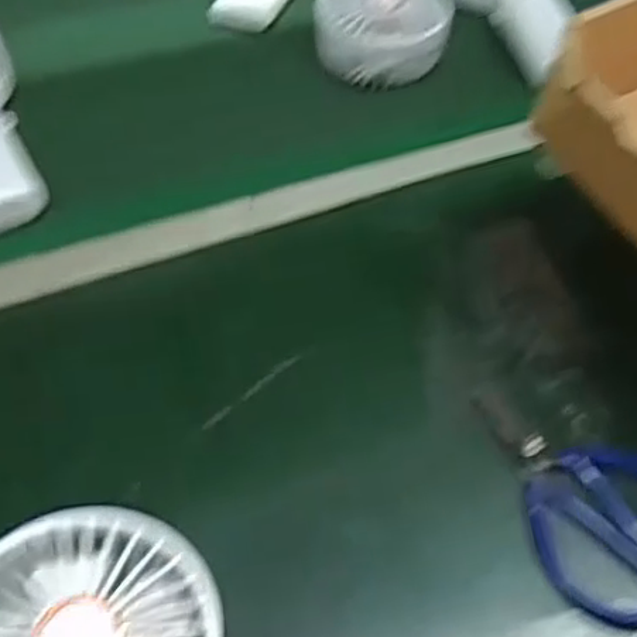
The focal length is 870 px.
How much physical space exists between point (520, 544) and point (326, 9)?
0.38m

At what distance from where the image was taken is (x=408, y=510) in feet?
1.28

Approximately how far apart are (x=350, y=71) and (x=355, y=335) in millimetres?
235

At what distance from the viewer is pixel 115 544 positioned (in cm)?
30.5

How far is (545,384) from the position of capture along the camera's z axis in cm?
43.6

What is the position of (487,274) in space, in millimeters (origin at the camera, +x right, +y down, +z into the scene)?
(93, -24, 475)

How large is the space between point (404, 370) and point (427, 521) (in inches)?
3.20

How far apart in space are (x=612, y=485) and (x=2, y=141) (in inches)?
15.40

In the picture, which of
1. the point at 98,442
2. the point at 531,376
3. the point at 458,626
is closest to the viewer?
the point at 458,626

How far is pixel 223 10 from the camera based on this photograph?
643 millimetres

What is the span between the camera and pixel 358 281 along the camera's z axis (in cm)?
45.9

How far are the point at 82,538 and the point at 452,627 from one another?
15.9 cm

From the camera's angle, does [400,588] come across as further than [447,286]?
No

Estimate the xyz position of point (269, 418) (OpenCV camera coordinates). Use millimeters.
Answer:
(-23, 48, 416)

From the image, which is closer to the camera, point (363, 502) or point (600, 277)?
point (363, 502)

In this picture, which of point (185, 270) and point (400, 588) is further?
point (185, 270)

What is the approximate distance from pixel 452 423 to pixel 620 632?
0.392 feet

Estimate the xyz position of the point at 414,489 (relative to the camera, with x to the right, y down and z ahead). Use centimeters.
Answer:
(4.4, 7.9, 39.7)

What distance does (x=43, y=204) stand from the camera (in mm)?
517

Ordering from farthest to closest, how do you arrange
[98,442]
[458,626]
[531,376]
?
[531,376] → [98,442] → [458,626]

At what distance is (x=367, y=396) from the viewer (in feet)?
1.40

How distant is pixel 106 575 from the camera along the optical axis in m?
0.30

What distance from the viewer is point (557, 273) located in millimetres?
480
